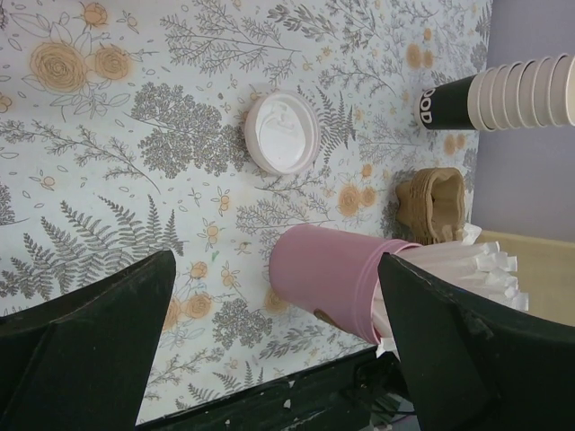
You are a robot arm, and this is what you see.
Query: How far does the arm still need to advance before the fingertips are even with the round white lid? (Unit: centimetres) Digits only.
Result: 25.2
Query: How far to the side of the end effector does the round white lid lie? (Unit: centimetres) Digits only. Use signs: + is right.
Result: +0.2
